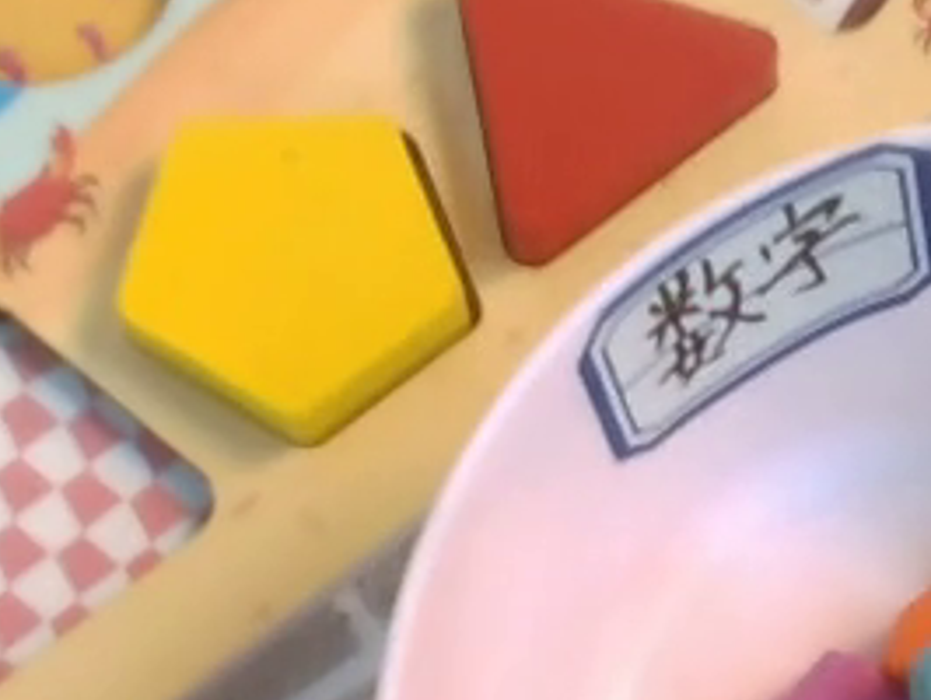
Operator: Toward the yellow pentagon block at [295, 267]: must the white label tag at [771, 295] shift left or right in the frame? Format: JSON
Robot: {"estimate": "left"}
Operator: Would the gripper, opening to 17 mm, be too small for the yellow pentagon block at [295, 267]? Format: JSON
Robot: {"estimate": true}
Operator: Would a person carrying the red triangle at [596, 85] over to the white label tag at [771, 295] have to move it toward the right or the left side of the photo? Format: JSON
Robot: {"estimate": "right"}
